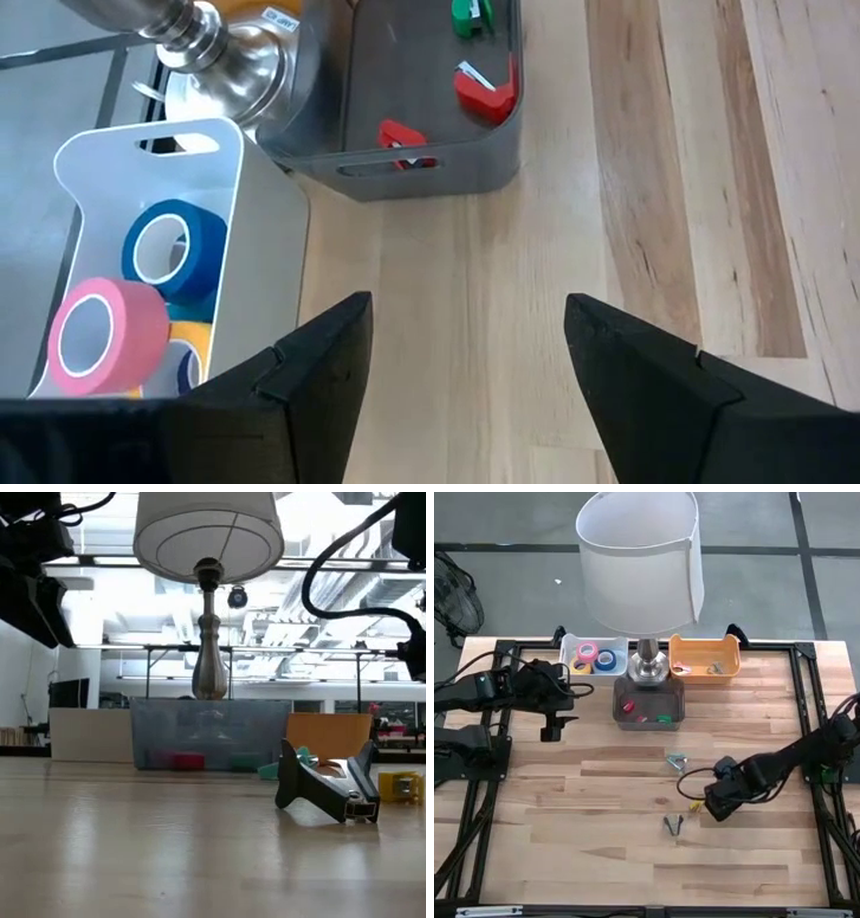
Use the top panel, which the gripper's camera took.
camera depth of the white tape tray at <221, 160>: 282mm
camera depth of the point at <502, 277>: 256mm
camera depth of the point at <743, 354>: 214mm
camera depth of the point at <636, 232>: 243mm
